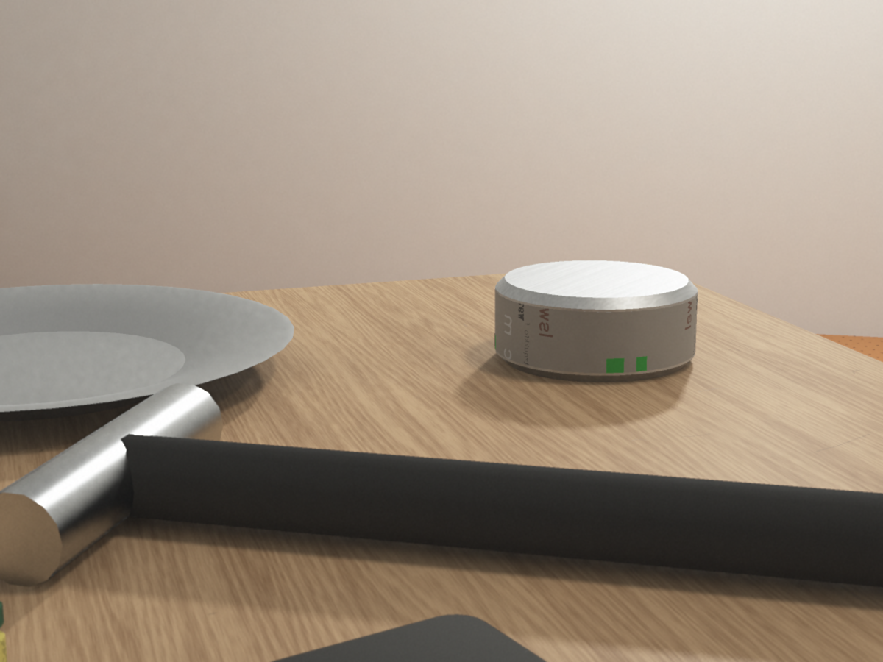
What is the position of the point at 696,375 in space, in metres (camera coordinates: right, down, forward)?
(0.104, 0.018, 0.598)

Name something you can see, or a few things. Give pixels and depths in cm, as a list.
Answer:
- can [595,321]: 57.8 cm

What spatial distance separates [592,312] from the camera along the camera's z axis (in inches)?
22.75

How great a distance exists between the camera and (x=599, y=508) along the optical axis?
395 millimetres

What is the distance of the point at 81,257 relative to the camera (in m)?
3.95

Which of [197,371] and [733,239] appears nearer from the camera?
[197,371]

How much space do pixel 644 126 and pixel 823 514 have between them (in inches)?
126.63

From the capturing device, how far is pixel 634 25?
347.9cm

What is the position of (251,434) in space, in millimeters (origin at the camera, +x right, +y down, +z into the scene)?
(-68, 37, 524)

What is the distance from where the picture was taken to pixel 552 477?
1.325ft

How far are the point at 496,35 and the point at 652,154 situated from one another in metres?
0.48

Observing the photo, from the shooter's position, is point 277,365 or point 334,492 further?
point 277,365

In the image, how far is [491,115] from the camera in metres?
3.61

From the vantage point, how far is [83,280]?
396.8 cm

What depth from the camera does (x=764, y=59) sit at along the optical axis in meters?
3.43

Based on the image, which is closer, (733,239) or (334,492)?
(334,492)

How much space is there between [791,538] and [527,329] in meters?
0.22

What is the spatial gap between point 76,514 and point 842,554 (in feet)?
0.67
